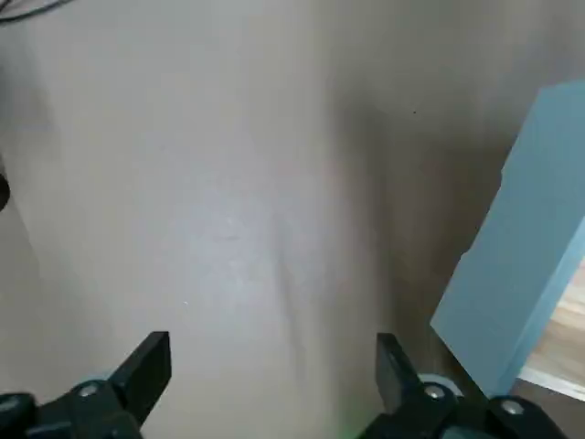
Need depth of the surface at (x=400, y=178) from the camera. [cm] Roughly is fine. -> 59
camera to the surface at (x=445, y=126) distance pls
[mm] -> 570
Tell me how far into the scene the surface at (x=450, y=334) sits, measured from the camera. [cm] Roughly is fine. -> 43
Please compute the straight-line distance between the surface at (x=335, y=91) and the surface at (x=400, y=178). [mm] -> 177
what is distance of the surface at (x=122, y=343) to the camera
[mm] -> 649
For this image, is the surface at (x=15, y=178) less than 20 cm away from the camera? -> no
